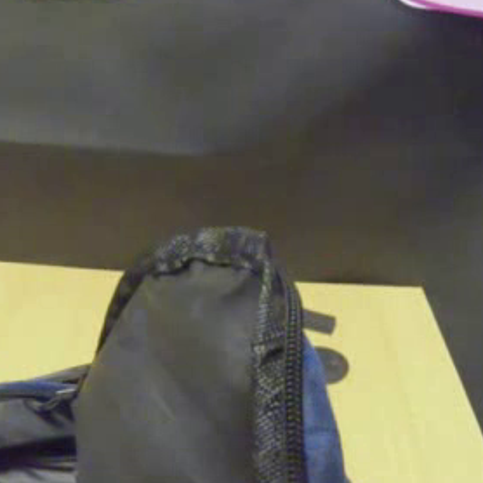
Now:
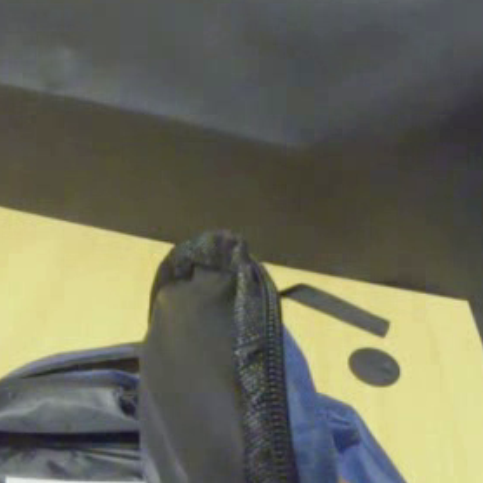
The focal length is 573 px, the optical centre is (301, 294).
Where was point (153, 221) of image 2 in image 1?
[84, 250]
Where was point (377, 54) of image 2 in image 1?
[263, 49]
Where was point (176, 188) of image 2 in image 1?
[98, 214]
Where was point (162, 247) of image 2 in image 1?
[103, 271]
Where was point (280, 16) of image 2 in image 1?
[165, 28]
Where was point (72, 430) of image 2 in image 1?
[2, 445]
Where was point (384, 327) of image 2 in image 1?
[331, 324]
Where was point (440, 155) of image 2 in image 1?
[350, 140]
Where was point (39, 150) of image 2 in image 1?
out of view
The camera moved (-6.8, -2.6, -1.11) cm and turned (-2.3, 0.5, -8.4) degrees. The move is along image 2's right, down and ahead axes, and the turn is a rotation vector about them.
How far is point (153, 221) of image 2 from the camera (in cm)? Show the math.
Match in image 1: (84, 250)
Lens distortion: too large to triangulate
Depth: about 64.4 cm
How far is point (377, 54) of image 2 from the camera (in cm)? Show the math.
Match in image 1: (263, 49)
Lens distortion: too large to triangulate
Depth: about 47.4 cm
